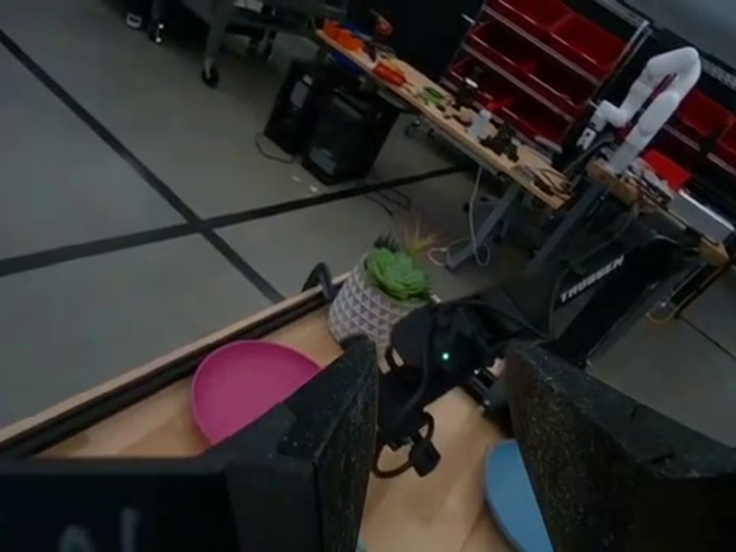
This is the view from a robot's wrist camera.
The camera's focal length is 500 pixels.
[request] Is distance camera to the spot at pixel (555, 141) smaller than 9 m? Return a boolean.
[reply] true
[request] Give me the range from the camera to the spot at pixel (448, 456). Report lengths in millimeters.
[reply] 720
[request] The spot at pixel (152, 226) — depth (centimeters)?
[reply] 219.4
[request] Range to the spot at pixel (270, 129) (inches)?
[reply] 135.5
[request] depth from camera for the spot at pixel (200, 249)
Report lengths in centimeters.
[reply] 221.7
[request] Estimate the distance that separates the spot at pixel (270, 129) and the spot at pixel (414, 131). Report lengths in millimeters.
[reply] 1974
